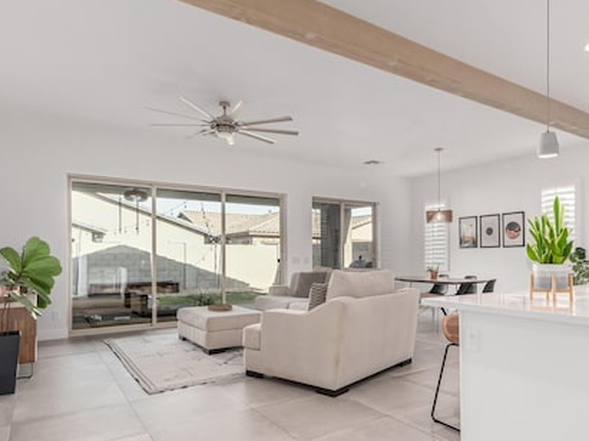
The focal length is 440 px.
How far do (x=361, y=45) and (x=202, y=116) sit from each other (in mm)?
3063

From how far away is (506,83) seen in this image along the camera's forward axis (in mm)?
4374

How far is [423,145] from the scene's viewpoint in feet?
23.0

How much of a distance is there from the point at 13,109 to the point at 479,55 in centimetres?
531

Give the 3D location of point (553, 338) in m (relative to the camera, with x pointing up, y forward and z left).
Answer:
(-0.56, 1.93, -1.23)

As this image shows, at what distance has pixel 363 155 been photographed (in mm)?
7781

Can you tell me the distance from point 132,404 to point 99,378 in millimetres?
940

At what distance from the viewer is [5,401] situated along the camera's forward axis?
370 centimetres

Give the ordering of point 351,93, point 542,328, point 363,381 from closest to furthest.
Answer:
1. point 542,328
2. point 363,381
3. point 351,93

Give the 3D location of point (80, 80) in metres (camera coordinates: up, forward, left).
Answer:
(1.38, 4.78, 2.09)

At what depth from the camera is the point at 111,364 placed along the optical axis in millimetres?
4799

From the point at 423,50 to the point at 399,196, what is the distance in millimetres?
6261

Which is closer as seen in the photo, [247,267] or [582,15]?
[582,15]

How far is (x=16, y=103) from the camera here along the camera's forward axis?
18.3 ft

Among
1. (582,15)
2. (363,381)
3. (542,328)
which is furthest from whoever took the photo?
(363,381)

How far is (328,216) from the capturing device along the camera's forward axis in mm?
8940

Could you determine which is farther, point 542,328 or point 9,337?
point 9,337

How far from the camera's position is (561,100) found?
488 cm

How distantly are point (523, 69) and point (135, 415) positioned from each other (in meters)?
4.47

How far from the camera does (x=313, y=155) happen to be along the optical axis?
784cm

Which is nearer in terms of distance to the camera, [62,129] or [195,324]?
[195,324]

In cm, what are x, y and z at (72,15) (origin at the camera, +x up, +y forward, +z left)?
(148, 351, 158)

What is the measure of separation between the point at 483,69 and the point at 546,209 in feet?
13.2
